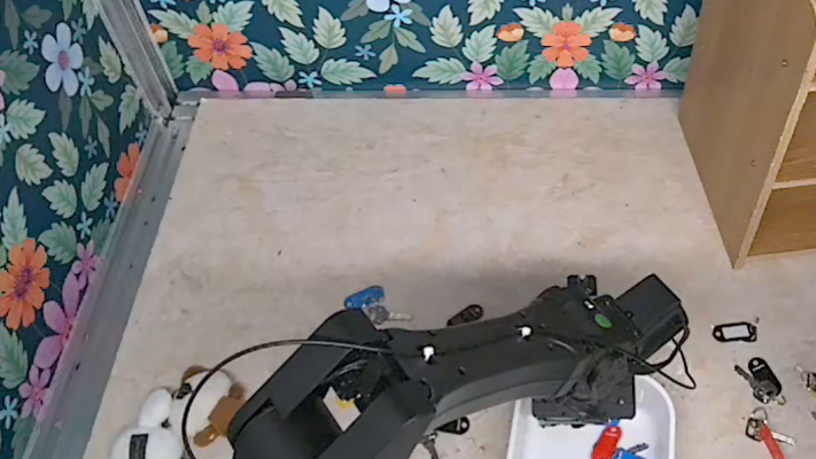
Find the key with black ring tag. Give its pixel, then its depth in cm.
(764, 386), 93.8 cm
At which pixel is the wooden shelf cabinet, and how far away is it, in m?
(808, 109), 0.823 m
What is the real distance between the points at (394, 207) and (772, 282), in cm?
49.2
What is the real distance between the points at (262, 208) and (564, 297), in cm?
57.4
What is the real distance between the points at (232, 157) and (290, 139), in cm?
8.3
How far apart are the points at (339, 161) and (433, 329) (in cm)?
63.5
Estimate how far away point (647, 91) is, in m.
1.265
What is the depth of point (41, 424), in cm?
97.4
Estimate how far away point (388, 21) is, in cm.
117.3
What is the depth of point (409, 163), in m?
1.154
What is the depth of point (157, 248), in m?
1.063
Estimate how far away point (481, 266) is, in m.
1.040
